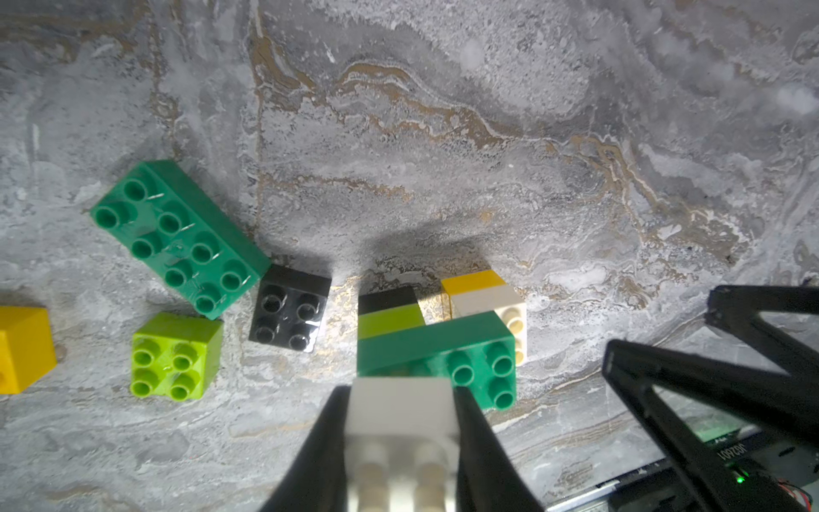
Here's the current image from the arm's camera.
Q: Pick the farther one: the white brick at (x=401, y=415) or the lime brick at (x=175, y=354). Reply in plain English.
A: The lime brick, by depth.
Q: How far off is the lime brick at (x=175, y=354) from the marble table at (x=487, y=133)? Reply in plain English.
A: Somewhere around 0.182 metres.
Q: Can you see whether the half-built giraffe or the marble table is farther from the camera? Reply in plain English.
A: The marble table is further.
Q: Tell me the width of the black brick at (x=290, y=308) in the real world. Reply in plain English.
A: Around 0.031 metres across.
